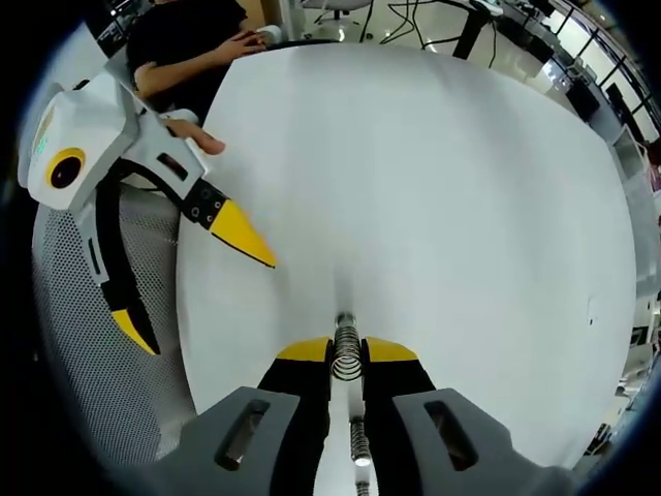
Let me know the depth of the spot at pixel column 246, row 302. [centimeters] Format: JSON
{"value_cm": 17.2}
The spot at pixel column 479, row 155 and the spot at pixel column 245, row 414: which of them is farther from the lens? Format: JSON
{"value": "spot at pixel column 479, row 155"}
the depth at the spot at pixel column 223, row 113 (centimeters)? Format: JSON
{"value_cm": 21.5}
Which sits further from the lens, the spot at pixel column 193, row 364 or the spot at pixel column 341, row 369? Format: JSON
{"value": "spot at pixel column 193, row 364"}
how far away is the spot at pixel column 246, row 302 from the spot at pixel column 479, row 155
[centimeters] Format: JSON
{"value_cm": 28.7}
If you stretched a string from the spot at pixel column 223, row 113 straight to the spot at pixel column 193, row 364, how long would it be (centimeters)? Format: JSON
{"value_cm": 29.2}
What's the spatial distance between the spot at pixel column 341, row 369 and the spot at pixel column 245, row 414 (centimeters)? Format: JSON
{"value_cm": 6.3}
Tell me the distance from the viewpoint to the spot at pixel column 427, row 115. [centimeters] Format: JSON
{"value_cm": 21.0}
